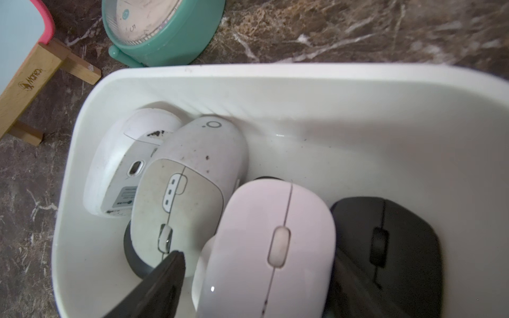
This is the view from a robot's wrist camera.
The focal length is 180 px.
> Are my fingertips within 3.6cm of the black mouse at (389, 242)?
nope
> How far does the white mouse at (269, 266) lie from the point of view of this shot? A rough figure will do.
8cm
